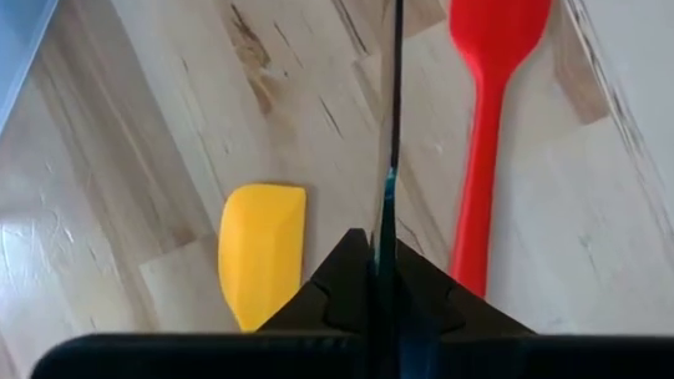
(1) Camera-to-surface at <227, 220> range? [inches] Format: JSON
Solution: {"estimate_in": 7.6}
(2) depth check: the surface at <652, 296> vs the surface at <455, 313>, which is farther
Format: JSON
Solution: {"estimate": "surface at <652, 296>"}
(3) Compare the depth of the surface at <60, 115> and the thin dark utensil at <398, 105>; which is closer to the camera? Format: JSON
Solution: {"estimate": "thin dark utensil at <398, 105>"}
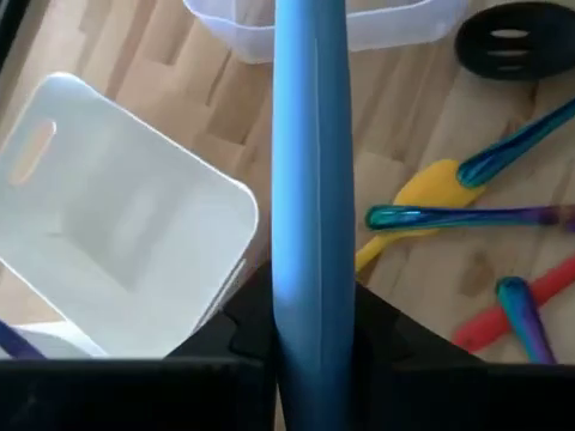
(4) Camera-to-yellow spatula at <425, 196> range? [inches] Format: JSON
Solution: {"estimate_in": 11.2}
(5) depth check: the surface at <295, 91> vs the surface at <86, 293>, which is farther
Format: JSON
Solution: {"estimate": "surface at <86, 293>"}
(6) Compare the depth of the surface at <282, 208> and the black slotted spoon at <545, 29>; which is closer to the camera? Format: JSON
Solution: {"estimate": "surface at <282, 208>"}
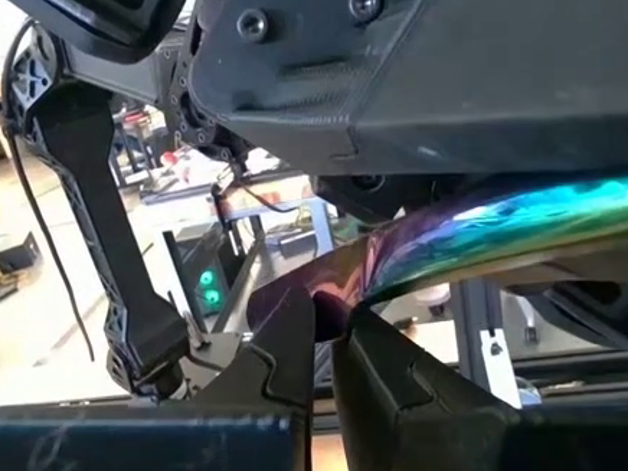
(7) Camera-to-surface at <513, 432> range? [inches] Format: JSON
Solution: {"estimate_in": 1.4}
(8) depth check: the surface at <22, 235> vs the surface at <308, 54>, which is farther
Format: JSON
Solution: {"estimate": "surface at <22, 235>"}
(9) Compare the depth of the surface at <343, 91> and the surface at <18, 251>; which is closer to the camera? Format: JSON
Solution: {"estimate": "surface at <343, 91>"}
